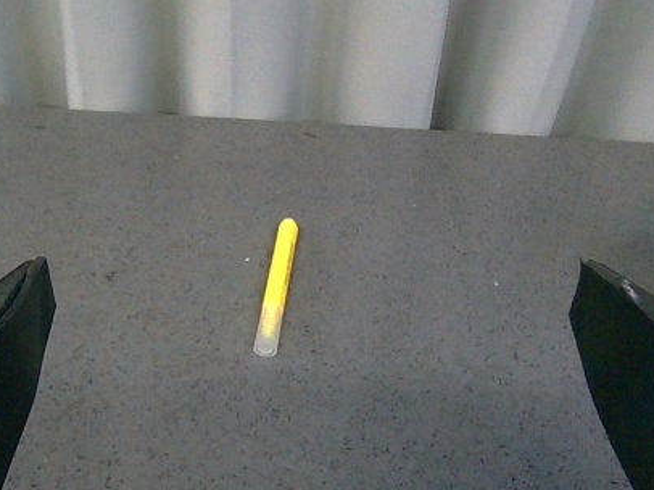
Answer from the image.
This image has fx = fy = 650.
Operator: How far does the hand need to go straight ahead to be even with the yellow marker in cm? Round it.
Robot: 23
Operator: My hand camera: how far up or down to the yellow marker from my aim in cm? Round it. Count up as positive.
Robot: -25
